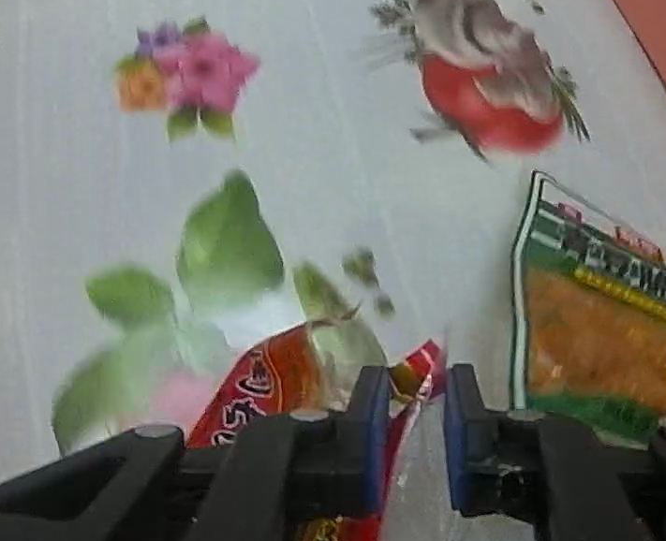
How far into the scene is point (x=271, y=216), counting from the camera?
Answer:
247 millimetres
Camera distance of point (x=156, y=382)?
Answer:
215 millimetres
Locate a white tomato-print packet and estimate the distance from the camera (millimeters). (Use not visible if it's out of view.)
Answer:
not visible
